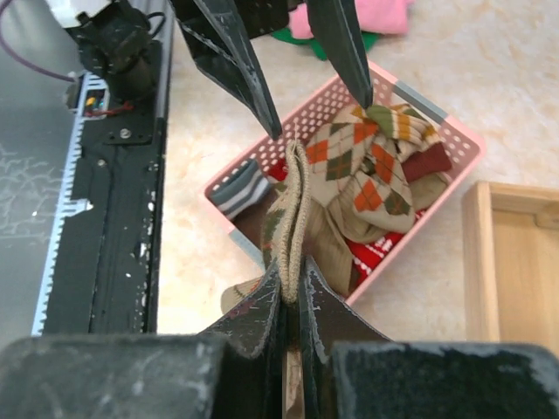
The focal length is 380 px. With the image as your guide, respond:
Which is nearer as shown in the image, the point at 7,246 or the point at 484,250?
the point at 484,250

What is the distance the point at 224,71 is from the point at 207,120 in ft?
1.269

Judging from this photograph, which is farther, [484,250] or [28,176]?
[28,176]

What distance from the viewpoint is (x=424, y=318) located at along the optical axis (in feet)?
1.453

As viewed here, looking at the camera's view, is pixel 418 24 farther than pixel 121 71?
Yes

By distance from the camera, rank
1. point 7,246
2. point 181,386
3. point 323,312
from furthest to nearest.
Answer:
point 7,246 > point 323,312 > point 181,386

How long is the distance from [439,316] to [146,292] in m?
0.359

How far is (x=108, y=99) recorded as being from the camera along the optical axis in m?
0.587

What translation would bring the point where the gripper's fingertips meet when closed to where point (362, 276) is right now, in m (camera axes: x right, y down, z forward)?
(0.091, 0.057, 0.291)

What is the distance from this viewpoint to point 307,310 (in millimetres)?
91

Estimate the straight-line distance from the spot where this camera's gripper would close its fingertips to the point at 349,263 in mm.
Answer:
306

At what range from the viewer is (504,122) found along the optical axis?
0.549 metres

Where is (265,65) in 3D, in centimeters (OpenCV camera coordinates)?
(-2.2, -23.1, 61.2)

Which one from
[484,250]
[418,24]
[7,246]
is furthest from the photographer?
[418,24]

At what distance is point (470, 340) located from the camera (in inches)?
16.59

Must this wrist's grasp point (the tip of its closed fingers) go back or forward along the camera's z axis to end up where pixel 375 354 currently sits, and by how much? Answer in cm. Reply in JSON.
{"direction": "back", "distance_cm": 11.7}

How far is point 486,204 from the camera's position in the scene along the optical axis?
44.1 cm

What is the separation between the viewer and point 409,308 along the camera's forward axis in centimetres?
44.8

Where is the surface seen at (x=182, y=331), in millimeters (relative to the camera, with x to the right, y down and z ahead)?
(-113, 144, 454)

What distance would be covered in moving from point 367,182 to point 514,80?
348 millimetres

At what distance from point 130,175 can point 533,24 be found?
71.2 centimetres

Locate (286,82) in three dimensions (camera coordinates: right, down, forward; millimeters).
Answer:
(13, -200, 597)

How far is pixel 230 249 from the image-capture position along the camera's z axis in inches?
19.37

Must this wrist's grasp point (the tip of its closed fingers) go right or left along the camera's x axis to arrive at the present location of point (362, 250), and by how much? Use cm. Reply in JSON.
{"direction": "right", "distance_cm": 9.5}

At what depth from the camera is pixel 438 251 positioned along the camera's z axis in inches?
18.70

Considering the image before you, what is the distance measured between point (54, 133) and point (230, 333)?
600 millimetres

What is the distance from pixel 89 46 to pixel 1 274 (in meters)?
0.300
